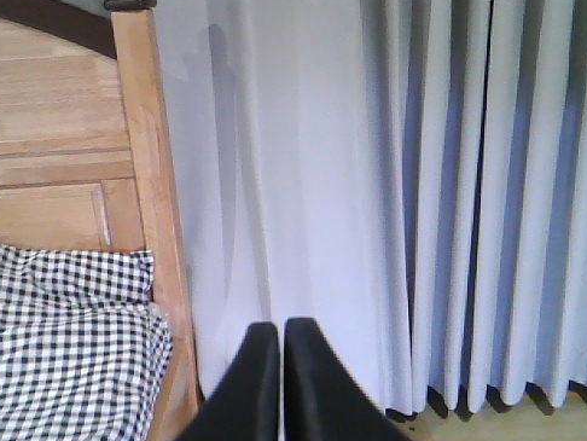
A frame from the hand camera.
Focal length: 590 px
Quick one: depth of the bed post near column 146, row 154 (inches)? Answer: It's 42.8 inches away.
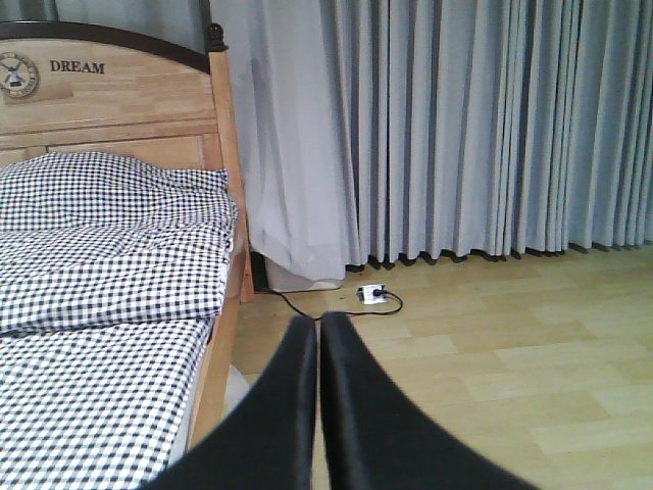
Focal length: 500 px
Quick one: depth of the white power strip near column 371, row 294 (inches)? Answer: It's 85.6 inches away.
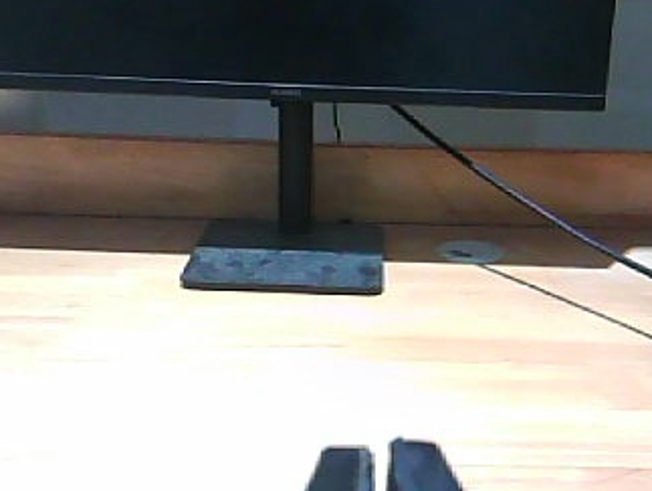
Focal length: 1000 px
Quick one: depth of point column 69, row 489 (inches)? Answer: It's 22.2 inches away.
